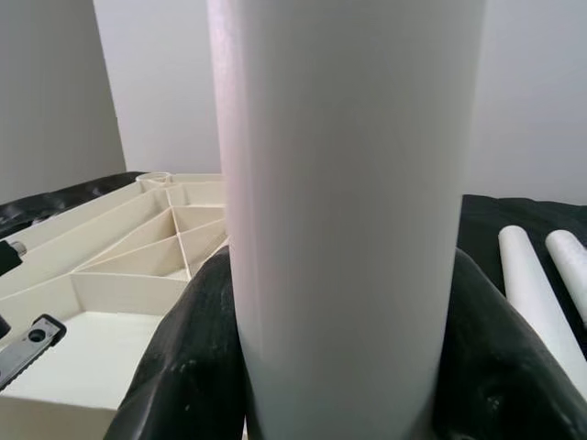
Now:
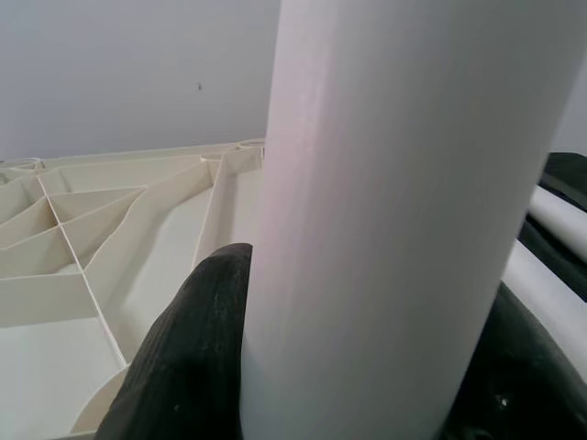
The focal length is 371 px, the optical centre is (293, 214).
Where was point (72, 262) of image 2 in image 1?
[183, 268]
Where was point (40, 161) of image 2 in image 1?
[170, 176]
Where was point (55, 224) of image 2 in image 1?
[175, 233]
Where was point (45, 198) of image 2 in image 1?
[170, 209]
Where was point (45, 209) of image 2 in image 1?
[169, 219]
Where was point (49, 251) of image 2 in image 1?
[167, 256]
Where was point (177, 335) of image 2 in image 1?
on the gripper
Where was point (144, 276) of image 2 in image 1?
hidden
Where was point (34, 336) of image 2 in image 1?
[147, 329]
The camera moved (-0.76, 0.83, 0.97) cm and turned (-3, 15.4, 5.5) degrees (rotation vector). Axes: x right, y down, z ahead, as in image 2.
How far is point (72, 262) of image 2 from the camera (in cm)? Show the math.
In image 1: (183, 268)
Lens distortion: small
Without the rotation = (183, 268) rotated by (3, -15.4, -5.5) degrees = (69, 270)
Disparity in y = 270 - 262 = 8 px, too small to triangulate
Estimated depth ≈ 30.8 cm
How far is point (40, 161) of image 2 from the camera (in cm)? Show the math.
In image 1: (170, 176)
Lens distortion: small
Without the rotation = (170, 176) rotated by (3, -15.4, -5.5) degrees = (39, 168)
Disparity in y = 168 - 161 = 7 px, too small to triangulate
Estimated depth ≈ 46.4 cm
